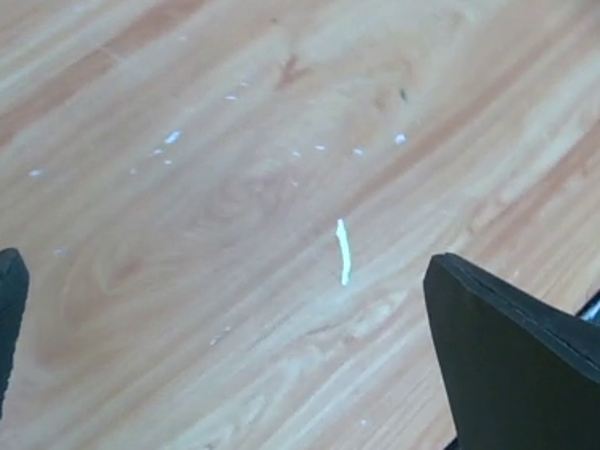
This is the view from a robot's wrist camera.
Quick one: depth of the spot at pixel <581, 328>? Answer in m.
0.105 m
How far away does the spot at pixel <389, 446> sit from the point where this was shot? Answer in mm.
360 mm
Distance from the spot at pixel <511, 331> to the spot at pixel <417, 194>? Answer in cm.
27.8 cm
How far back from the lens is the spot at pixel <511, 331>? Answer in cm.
10.8 cm
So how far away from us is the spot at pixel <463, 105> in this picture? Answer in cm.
39.9 cm
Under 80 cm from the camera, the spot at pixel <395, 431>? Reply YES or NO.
YES
